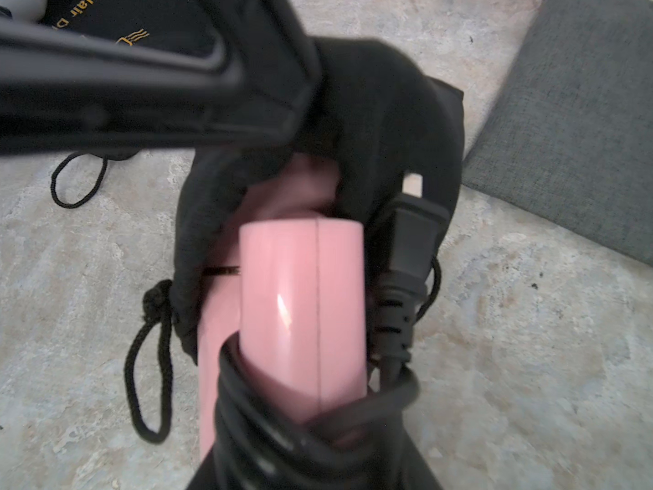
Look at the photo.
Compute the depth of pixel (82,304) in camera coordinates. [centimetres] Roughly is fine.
24 centimetres
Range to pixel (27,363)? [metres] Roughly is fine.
0.22 metres
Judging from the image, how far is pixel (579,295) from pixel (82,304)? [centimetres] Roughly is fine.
39 centimetres
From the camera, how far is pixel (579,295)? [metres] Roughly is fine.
0.25 metres
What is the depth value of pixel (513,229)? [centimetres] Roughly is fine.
27 centimetres
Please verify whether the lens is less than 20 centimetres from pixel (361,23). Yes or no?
no
